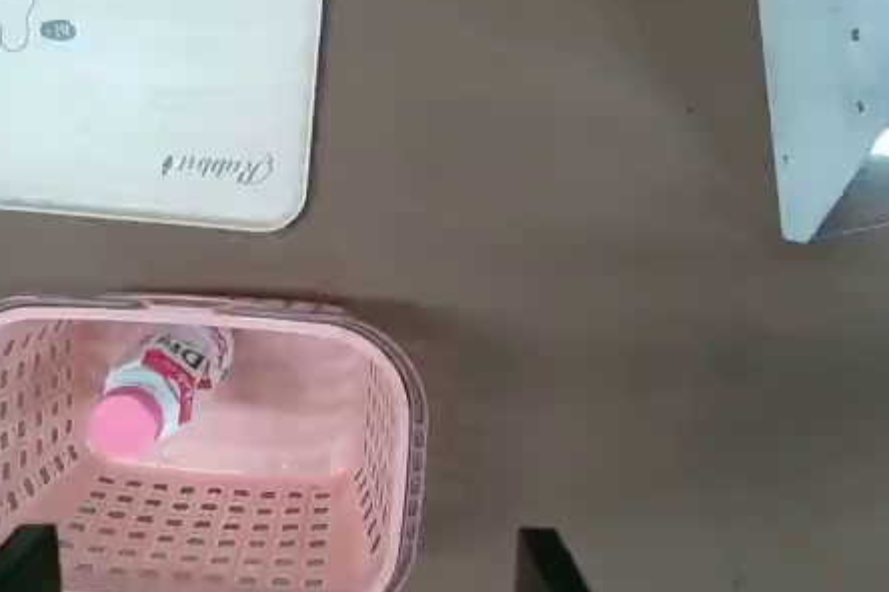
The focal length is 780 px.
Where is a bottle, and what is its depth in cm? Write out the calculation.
Position in the image: (151, 397)
Endpoints: (135, 359), (185, 421)
Apparent size = √((185 − 135)² + (421 − 359)²) = 80 px
True size ≈ 4.9 cm
Distance = focal length × true size ÷ apparent size = 780 × 4.9 ÷ 80 = 47.8 cm
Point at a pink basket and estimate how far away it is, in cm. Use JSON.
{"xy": [275, 511], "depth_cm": 61.6}
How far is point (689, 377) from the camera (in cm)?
62.9
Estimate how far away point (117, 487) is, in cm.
62.8
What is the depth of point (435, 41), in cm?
59.1
